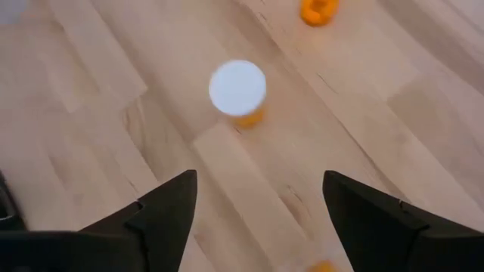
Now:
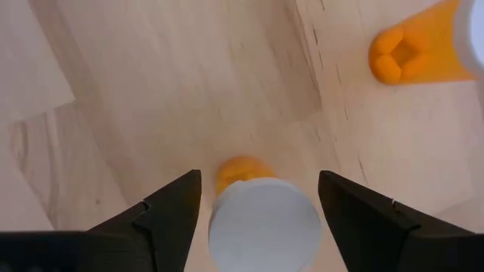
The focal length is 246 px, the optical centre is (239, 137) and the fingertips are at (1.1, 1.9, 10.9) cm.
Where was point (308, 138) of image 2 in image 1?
[280, 71]
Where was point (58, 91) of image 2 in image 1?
[140, 86]
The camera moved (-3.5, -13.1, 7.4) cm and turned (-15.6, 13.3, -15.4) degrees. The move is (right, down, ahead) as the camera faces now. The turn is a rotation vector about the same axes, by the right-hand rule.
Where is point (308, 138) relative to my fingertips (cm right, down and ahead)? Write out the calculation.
Match in image 1: (280, 71)
Lens distortion: small
Corrected for the turn = (280, 71) rotated by (15.6, -13.3, 15.4) degrees = (251, 2)
Disparity in y = 2 - 138 = -136 px
Pixels from centre = 2 - 137 = -135 px
Depth = (focal length * move down - pixels from centre * move ahead) / disparity = (246 * (-13.1) - (-135) * 7.4) / (-136) = (-3222.6 - (-999)) / (-136) = -2223.6 / (-136) = 16.3 cm
Right of the camera = (x - centre x) * depth / focal length = (308 - 239) * 16.3 / 246 = 4.6 cm
Down from the camera = (y - centre y) * depth / focal length = (138 - 137) * 16.3 / 246 = 0.1 cm
From the fingertips = (right, down, depth) - fingertips = (4.6, 0.1, 16.3) - (1.1, 1.9, 10.9) = (3.5, -1.8, 5.4) cm
Is that point where the fingertips would close? no
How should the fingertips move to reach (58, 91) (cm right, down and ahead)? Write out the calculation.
Match in image 1: (140, 86)
Lens distortion: small
Corrected for the turn = (140, 86) rotated by (15.6, -13.3, 15.4) degrees = (80, -44)
Disparity in y = -44 - 91 = -135 px
Pixels from centre = -44 - 137 = -181 px
Depth = (focal length * move down - pixels from centre * move ahead) / disparity = (246 * (-13.1) - (-181) * 7.4) / (-135) = (-3222.6 - (-1339.4)) / (-135) = -1883.2 / (-135) = 13.9 cm
Right of the camera = (x - centre x) * depth / focal length = (58 - 239) * 13.9 / 246 = -10.2 cm
Down from the camera = (y - centre y) * depth / focal length = (91 - 137) * 13.9 / 246 = -2.6 cm
From the fingertips = (right, down, depth) - fingertips = (-10.2, -2.6, 13.9) - (1.1, 1.9, 10.9) = (-11.3, -4.5, 3.0) cm
Is that point where the fingertips would close? no
